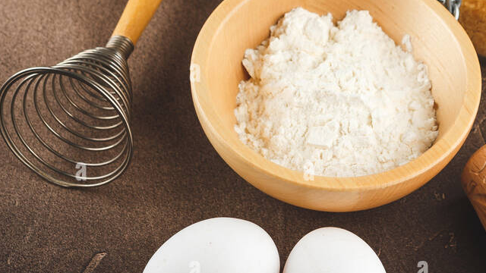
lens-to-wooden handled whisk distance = 53.4 centimeters.
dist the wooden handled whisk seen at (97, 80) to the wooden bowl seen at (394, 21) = 13.3 centimeters.
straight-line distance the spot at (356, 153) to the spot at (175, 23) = 12.8 centimeters.
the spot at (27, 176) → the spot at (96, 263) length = 5.2 centimeters.
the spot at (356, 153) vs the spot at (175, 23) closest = The spot at (356, 153).
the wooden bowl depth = 56.3 centimeters.
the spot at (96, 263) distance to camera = 52.1 centimeters.
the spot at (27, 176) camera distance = 54.4 centimeters.
